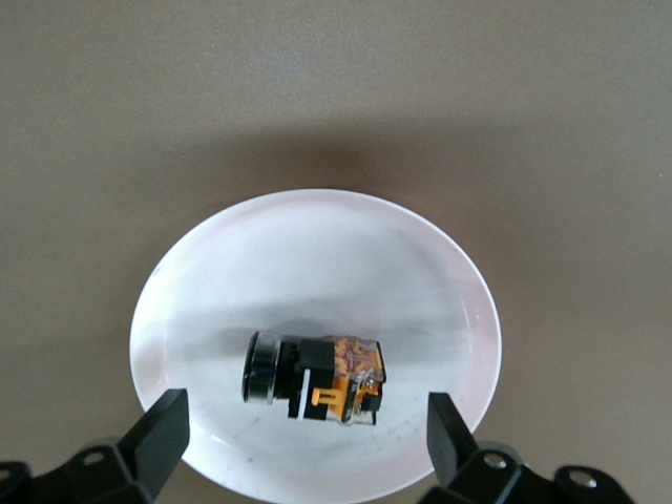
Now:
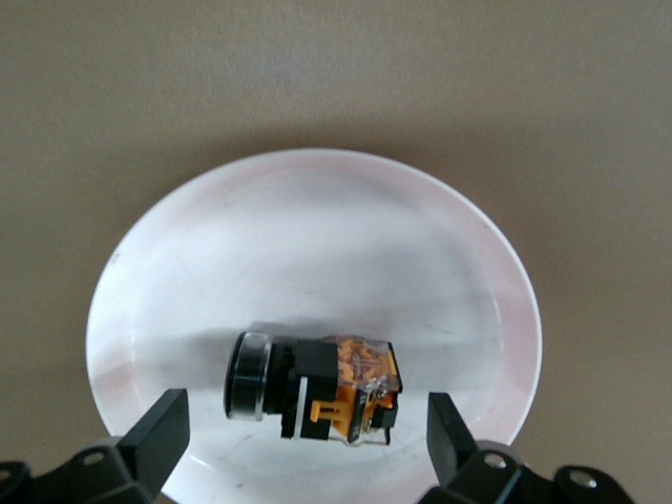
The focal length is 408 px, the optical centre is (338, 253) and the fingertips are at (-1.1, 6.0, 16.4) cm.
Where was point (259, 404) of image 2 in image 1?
[271, 391]
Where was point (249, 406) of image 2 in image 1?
[262, 392]
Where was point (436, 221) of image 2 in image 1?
[415, 244]
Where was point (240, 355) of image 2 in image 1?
[256, 351]
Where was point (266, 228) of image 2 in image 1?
[277, 246]
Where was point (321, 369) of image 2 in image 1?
[321, 363]
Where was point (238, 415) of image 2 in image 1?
[253, 399]
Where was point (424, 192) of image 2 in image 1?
[405, 222]
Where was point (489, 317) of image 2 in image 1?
[460, 324]
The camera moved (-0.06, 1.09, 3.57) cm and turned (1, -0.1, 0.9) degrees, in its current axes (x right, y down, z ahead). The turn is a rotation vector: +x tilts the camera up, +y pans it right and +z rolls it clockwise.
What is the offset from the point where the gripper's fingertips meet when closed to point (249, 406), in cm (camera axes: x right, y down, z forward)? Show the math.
Same point in image 1: (262, 392)
Lens distortion: small
Without the rotation = (262, 392) rotated by (-1, 0.1, -0.9) degrees = (265, 401)
Disparity in x = 265 - 249 = 16 px
Pixels from centre = 265 - 338 = -73 px
Depth = (focal length * move right - pixels from centre * move ahead) / disparity = (408 * (-0.06) - (-73) * 3.57) / 16 = (-24.48 - (-260.61)) / 16 = 236.13 / 16 = 14.8 cm
Right of the camera = (x - centre x) * depth / focal length = (249 - 338) * 14.8 / 408 = -3.2 cm
Down from the camera = (y - centre y) * depth / focal length = (406 - 253) * 14.8 / 408 = 5.5 cm
From the fingertips = (right, down, depth) - fingertips = (-3.2, 5.5, 14.8) - (-1.1, 6.0, 16.4) = (-2.1, -0.5, -1.6) cm
Between the fingers? maybe
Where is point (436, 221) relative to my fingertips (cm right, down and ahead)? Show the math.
Same point in image 1: (415, 244)
Lens distortion: small
Without the rotation = (415, 244) rotated by (-1, 0.1, -0.9) degrees = (416, 250)
Disparity in y = 250 - 221 = 29 px
Pixels from centre = 250 - 253 = -3 px
Depth = (focal length * move down - pixels from centre * move ahead) / disparity = (408 * 1.09 - (-3) * 3.57) / 29 = (444.72 - (-10.71)) / 29 = 455.43 / 29 = 15.7 cm
Right of the camera = (x - centre x) * depth / focal length = (436 - 338) * 15.7 / 408 = 3.8 cm
Down from the camera = (y - centre y) * depth / focal length = (221 - 253) * 15.7 / 408 = -1.2 cm
From the fingertips = (right, down, depth) - fingertips = (3.8, -1.2, 15.7) - (-1.1, 6.0, 16.4) = (4.9, -7.2, -0.7) cm
Between the fingers? no
